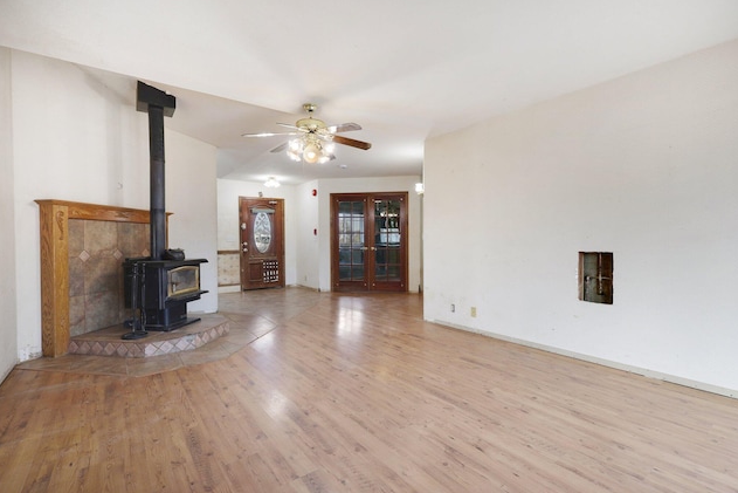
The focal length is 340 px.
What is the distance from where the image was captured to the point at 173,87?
10.3 feet

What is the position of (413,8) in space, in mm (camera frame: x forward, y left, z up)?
(1970, -260, 1388)

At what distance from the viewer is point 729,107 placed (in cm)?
244

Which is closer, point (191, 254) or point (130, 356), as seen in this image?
point (130, 356)

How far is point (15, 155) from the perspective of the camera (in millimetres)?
2939

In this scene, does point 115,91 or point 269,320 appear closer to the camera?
point 115,91

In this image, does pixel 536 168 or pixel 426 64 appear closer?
pixel 426 64

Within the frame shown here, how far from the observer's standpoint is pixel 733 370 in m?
2.42

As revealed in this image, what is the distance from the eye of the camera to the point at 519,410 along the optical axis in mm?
2256

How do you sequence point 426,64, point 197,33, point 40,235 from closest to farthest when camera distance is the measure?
point 197,33
point 426,64
point 40,235

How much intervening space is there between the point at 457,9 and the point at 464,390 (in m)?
2.55

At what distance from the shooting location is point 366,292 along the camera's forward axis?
7.43 metres

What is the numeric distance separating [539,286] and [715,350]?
52.4 inches

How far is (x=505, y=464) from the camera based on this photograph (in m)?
1.71

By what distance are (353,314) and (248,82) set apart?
3.53m

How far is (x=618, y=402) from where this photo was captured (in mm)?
2372

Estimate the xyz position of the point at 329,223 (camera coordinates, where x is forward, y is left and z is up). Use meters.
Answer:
(7.57, 0.89, 0.52)

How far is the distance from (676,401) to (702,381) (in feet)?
1.25

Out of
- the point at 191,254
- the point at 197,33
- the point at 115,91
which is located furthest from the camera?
the point at 191,254

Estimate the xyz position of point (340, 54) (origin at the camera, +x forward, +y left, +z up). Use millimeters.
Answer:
(2469, 206, 1405)

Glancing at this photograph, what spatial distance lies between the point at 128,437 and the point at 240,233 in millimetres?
6046

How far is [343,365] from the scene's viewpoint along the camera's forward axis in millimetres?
3063

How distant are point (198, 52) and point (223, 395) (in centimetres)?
247
